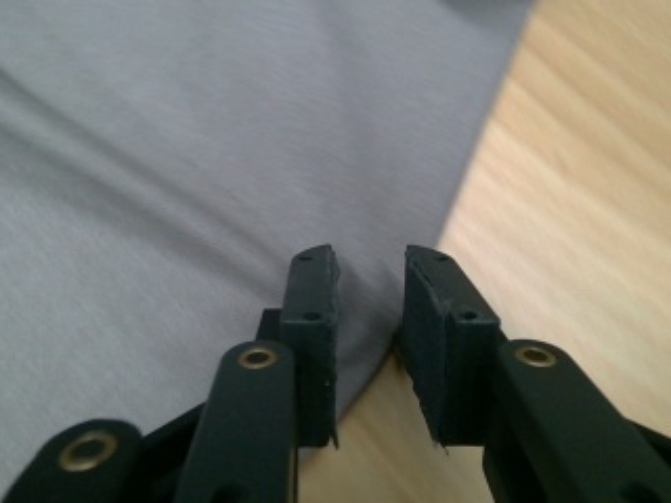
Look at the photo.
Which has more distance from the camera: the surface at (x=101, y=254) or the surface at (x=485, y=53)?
The surface at (x=485, y=53).
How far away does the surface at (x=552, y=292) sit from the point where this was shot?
Approx. 13.5 cm.
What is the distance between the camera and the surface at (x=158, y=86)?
Approx. 15.4 cm.
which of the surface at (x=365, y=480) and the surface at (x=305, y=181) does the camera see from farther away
The surface at (x=305, y=181).
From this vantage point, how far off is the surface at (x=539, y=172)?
Approx. 14.5 cm.
